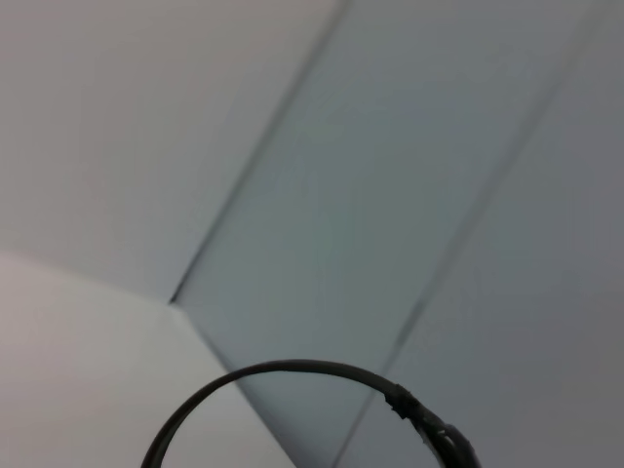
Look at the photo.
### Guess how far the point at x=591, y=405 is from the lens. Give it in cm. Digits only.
39.6

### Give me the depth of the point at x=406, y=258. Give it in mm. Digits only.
569

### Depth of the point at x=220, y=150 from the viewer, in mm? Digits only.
803

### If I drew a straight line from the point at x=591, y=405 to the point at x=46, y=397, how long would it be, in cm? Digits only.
40.8

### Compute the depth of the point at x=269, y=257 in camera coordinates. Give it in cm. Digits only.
73.0

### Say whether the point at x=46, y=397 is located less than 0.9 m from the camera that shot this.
yes

